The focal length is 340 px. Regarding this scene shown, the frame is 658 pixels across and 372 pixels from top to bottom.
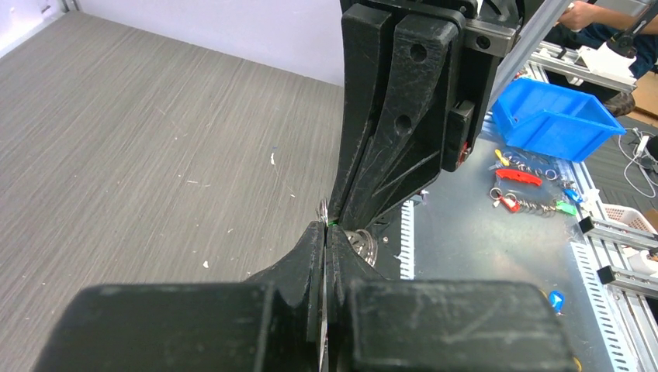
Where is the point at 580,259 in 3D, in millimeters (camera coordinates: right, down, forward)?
(493, 140, 651)

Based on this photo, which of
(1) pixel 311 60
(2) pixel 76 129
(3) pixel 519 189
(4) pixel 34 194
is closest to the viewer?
(4) pixel 34 194

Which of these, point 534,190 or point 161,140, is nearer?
point 161,140

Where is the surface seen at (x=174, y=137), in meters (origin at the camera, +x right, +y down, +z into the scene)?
(-0.284, -0.093, 0.616)

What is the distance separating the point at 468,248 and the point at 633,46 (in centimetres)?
117.0

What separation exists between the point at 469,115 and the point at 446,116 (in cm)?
1.5

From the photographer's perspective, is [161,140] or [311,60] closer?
[161,140]

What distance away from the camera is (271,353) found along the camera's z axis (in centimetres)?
4.2

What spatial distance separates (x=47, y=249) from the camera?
1.485 feet

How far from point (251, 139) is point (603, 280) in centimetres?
72.3

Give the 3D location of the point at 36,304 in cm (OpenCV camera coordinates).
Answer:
(-36.3, 14.5, 41.2)

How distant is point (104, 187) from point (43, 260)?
131 millimetres

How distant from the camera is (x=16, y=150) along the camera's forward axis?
0.531 meters

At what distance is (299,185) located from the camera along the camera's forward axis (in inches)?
24.13

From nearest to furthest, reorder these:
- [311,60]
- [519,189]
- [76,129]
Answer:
[76,129]
[519,189]
[311,60]

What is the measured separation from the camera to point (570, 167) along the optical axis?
0.820 m

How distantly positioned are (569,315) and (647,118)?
3758mm

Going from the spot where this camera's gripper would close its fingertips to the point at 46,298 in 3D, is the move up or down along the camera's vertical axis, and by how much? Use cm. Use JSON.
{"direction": "down", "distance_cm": 12.2}

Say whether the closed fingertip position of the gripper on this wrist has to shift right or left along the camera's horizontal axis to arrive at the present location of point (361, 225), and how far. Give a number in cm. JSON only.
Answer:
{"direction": "right", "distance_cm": 2.0}

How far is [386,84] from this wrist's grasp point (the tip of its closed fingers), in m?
0.075

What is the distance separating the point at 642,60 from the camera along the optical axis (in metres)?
1.197

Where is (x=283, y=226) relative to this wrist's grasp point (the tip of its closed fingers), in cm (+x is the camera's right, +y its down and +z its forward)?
(-7.2, 4.6, 40.5)

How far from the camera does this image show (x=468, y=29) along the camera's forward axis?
135 millimetres

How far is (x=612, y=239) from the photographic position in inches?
27.31

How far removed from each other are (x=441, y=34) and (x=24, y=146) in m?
0.677

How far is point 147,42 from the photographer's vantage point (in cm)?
76.7

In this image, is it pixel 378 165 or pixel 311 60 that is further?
pixel 311 60
